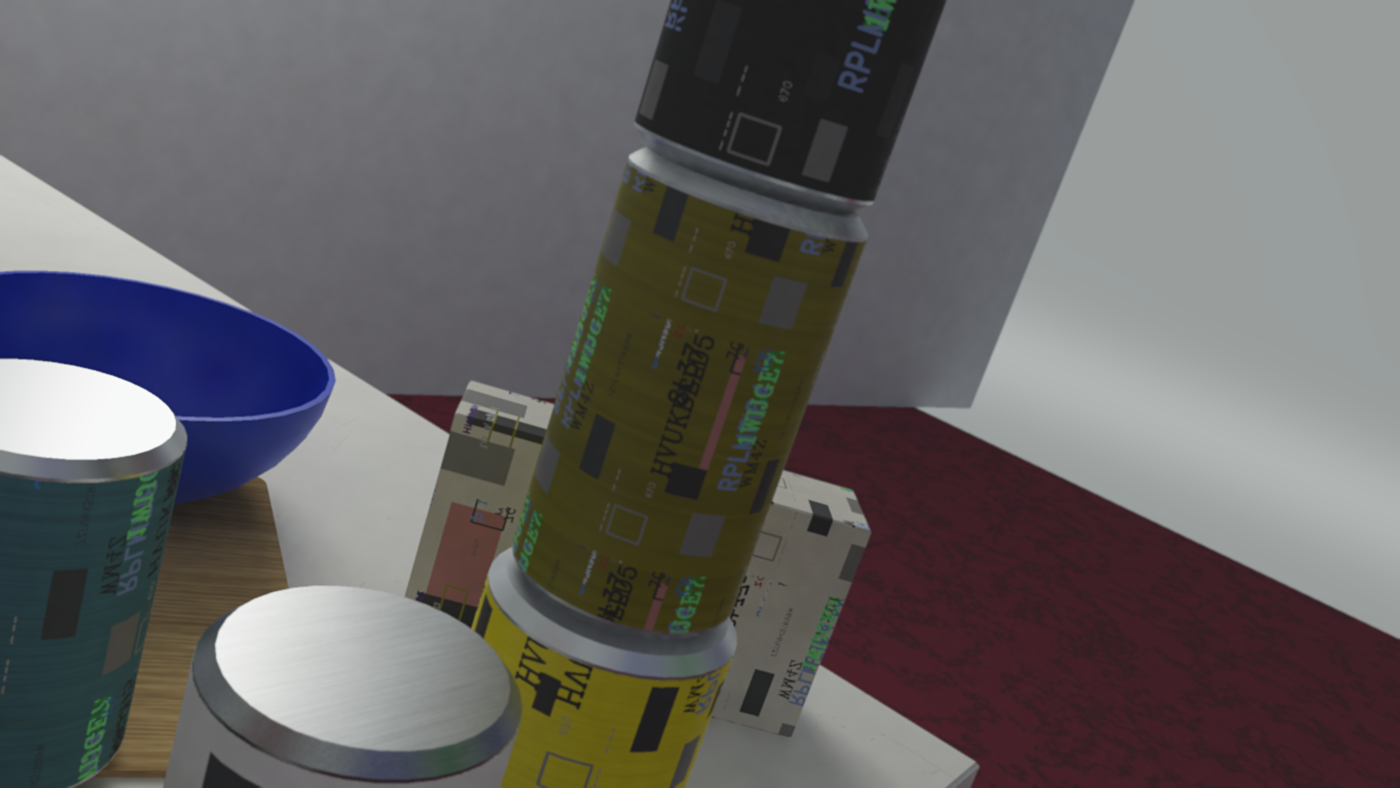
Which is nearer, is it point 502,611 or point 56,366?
point 502,611

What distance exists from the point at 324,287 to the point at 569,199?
0.738m

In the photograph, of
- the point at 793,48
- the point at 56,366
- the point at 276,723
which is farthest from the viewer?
the point at 56,366

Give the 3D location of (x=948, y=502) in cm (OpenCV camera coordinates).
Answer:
(79.9, 34.9, 399.9)

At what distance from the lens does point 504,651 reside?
1.089ft

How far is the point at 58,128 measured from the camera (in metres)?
2.529

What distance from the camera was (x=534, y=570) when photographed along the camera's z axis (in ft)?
1.097

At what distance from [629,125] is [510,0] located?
539 millimetres

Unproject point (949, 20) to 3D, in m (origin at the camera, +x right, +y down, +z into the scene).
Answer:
(0.842, -1.261, 4.199)

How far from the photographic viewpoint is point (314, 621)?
29.1 cm

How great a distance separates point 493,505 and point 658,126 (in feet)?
0.741

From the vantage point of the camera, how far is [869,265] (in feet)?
14.680

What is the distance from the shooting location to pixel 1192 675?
10.686 ft

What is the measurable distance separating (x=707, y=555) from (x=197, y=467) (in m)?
0.265

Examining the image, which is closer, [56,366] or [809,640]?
[56,366]

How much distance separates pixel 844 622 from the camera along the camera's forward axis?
113.46 inches

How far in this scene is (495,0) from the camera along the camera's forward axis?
3054 mm
